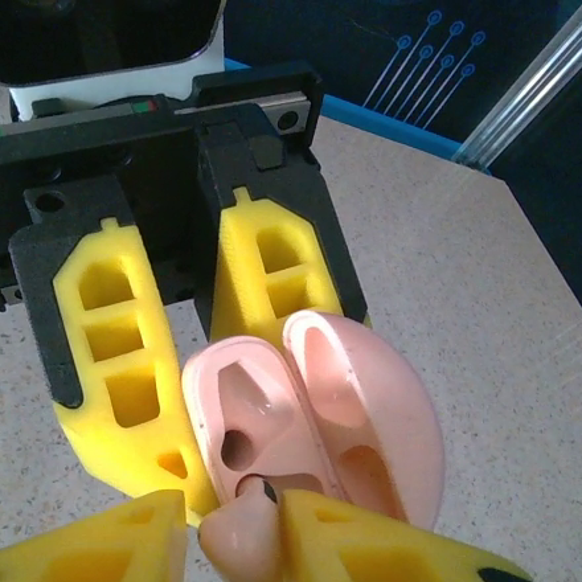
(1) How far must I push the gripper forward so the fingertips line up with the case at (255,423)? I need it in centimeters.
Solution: The case at (255,423): 1.2 cm.
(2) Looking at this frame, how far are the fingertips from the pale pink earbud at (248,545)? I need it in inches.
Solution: Estimated at 0.5 in.
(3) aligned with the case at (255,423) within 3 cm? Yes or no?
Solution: yes
